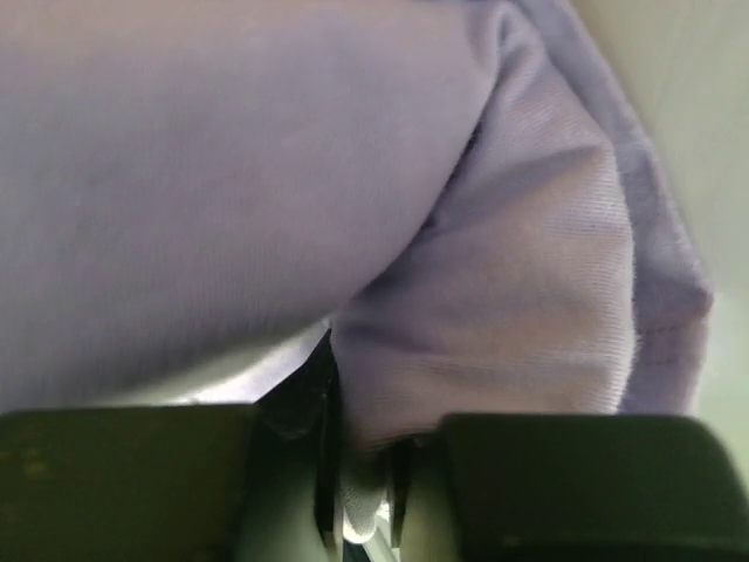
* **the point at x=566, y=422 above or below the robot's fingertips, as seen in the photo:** below
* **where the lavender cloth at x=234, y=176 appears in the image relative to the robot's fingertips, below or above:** above
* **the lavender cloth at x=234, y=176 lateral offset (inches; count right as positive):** -1
